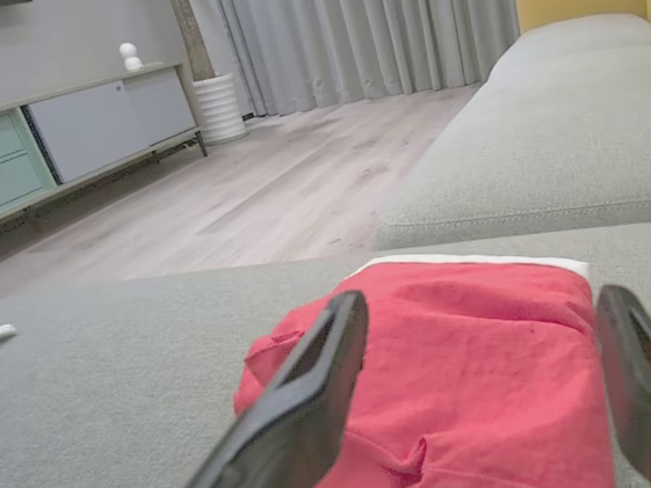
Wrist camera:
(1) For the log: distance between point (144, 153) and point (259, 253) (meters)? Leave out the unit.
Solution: 1.417
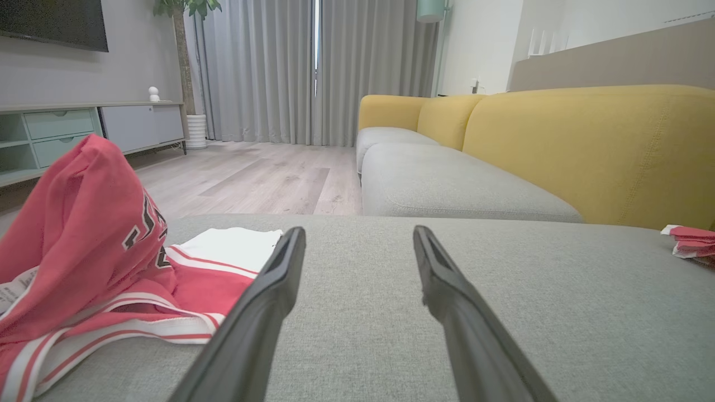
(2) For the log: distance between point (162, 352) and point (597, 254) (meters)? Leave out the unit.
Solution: 0.540
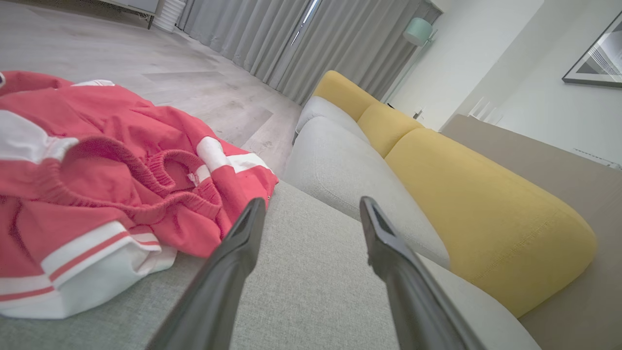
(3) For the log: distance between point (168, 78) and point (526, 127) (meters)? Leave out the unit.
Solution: 2.348
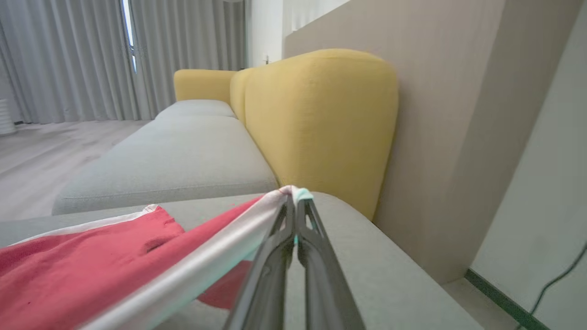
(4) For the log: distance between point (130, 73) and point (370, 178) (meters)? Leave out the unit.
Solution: 3.557
